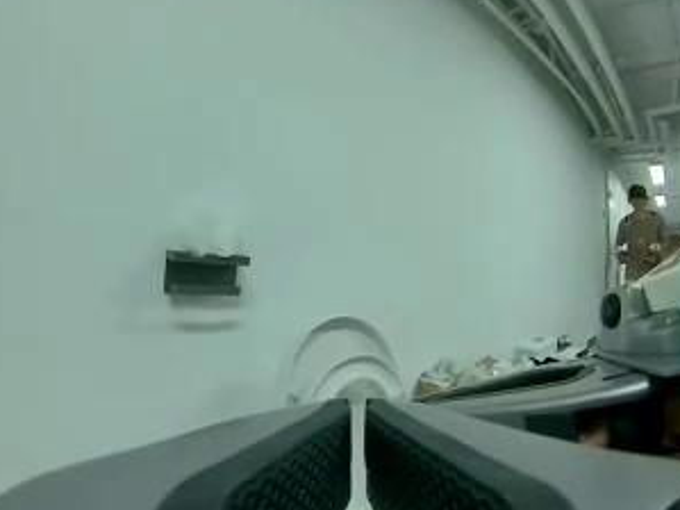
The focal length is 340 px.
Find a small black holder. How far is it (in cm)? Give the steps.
Pixel: (205, 274)
Endpoints: (164, 273), (239, 273)
Size in pixels = 239 - 164 = 75 px
Actual size: about 17.3 cm
Distance = focal length * actual size / size in pixels = 340 * 17.3 / 75 = 78.4 cm
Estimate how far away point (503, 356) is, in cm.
174.8
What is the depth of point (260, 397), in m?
0.86
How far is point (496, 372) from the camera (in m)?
1.34
